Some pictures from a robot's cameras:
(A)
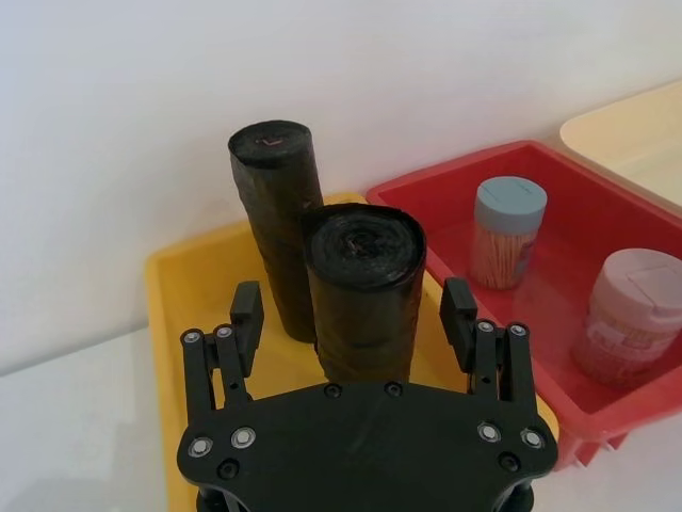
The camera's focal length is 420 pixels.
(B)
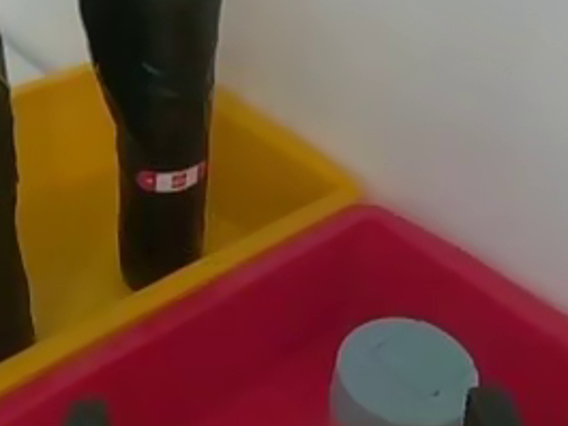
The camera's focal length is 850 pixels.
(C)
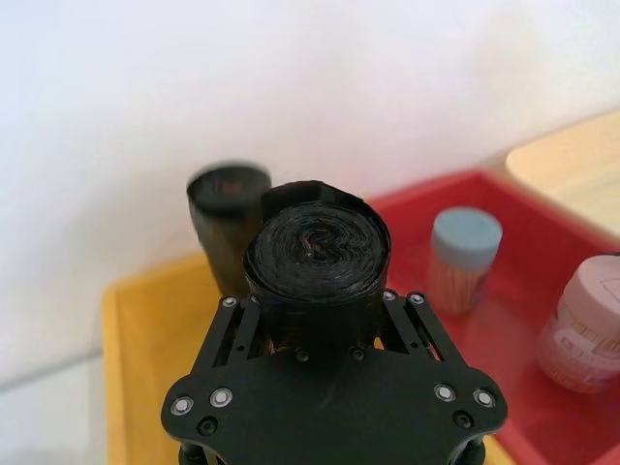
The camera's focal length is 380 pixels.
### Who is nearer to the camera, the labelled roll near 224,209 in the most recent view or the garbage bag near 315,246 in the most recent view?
The garbage bag.

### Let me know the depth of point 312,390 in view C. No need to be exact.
10 cm.

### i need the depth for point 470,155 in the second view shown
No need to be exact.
36 cm.

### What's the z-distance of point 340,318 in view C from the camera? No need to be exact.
12 cm.

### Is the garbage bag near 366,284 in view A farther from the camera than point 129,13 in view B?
No.

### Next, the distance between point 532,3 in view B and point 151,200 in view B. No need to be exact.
18 cm.

